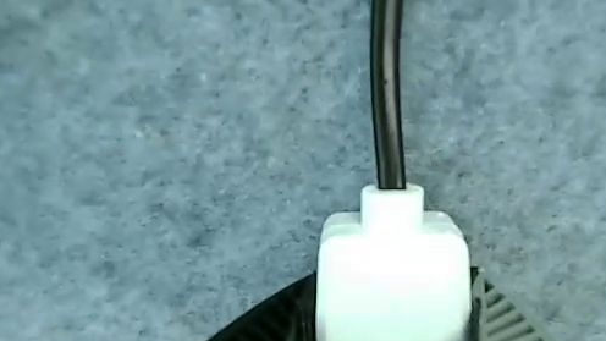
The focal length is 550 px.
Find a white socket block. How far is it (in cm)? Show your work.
Position in the image: (390, 289)
Endpoints: (315, 320), (467, 323)
Apparent size = √((467 − 315)² + (323 − 320)²) = 152 px
Real size ≈ 3.0 cm
Depth = focal length × real size / apparent size = 550 × 3.0 / 152 = 10.9 cm
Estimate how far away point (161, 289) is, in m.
0.13
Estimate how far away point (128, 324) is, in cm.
13.7
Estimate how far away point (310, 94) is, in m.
0.10
